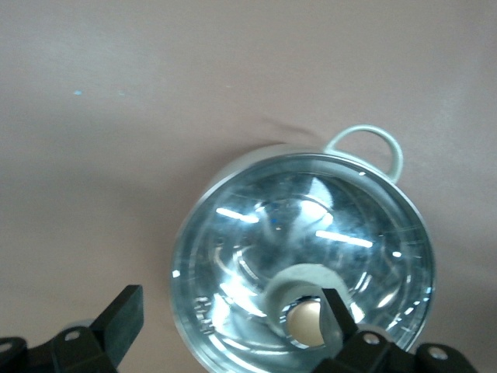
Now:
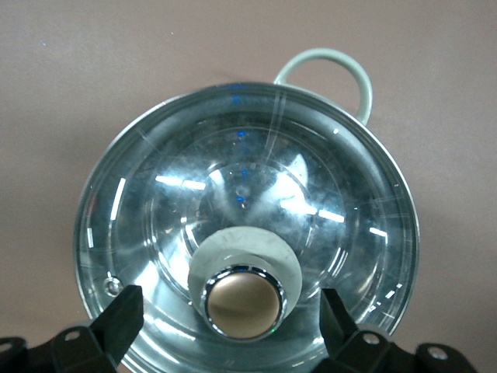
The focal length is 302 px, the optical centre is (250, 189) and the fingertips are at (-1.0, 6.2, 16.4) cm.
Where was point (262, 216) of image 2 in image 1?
[300, 242]
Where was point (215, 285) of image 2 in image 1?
[291, 310]
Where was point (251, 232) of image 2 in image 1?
[314, 268]
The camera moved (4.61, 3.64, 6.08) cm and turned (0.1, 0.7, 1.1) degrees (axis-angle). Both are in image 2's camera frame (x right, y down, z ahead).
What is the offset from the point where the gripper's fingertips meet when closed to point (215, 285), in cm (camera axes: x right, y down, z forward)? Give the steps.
Match in image 1: (291, 310)
Lens distortion: small
Without the rotation = (291, 310) rotated by (-0.1, -0.7, -1.1) degrees = (290, 310)
Shift in x = 290 − 215 = 75 px
Pixels from centre = 290 − 250 = 40 px
Depth = (focal length × move right − pixels from centre × move ahead) / shift = (302 × 4.61 − 40 × 6.08) / 75 = (1392.22 − 243.2) / 75 = 1149.02 / 75 = 15.3 cm
Right of the camera = (x − centre x) × depth / focal length = (215 − 250) × 15.3 / 302 = -1.8 cm
Down from the camera = (y − centre y) × depth / focal length = (285 − 189) × 15.3 / 302 = 4.9 cm
Offset = (right, down, depth) − fingertips = (-1.8, 4.9, 15.3) − (-1.0, 6.2, 16.4) = (-0.8, -1.3, -1.1) cm
Between the fingers? maybe
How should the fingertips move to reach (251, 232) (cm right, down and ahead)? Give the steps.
Match in image 1: (314, 268)
Lens distortion: small
Without the rotation = (314, 268) rotated by (-0.1, -0.7, -1.1) degrees = (312, 267)
Shift in x = 312 − 251 = 61 px
Pixels from centre = 312 − 250 = 62 px
Depth = (focal length × move right − pixels from centre × move ahead) / shift = (302 × 4.61 − 62 × 6.08) / 61 = (1392.22 − 376.96) / 61 = 1015.26 / 61 = 16.6 cm
Right of the camera = (x − centre x) × depth / focal length = (251 − 250) × 16.6 / 302 = 0.1 cm
Down from the camera = (y − centre y) × depth / focal length = (232 − 189) × 16.6 / 302 = 2.4 cm
Offset = (right, down, depth) − fingertips = (0.1, 2.4, 16.6) − (-1.0, 6.2, 16.4) = (1.1, -3.8, 0.2) cm
Between the fingers? no
